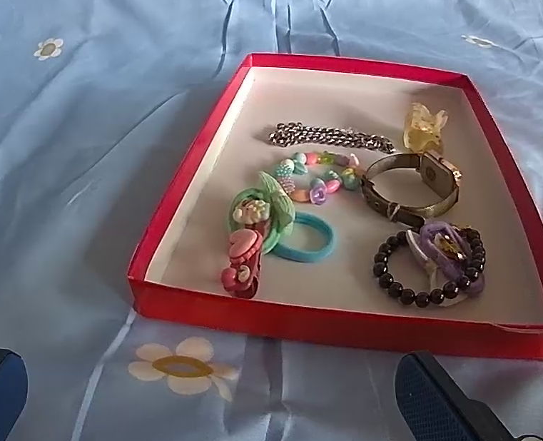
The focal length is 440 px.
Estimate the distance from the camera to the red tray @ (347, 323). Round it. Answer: 18 centimetres.
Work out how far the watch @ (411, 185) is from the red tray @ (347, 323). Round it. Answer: 14 centimetres.
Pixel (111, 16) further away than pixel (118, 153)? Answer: Yes.
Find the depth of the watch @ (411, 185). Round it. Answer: 28 centimetres.
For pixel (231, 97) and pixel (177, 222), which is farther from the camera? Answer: Pixel (231, 97).
